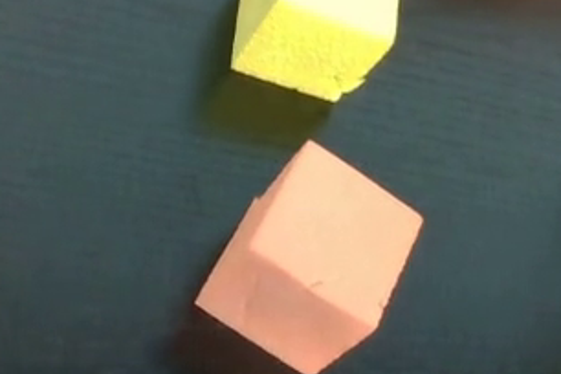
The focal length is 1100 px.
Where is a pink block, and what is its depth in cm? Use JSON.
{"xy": [308, 270], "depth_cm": 26.0}
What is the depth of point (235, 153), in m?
0.315
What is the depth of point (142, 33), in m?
0.319
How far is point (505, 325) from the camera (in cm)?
33.1
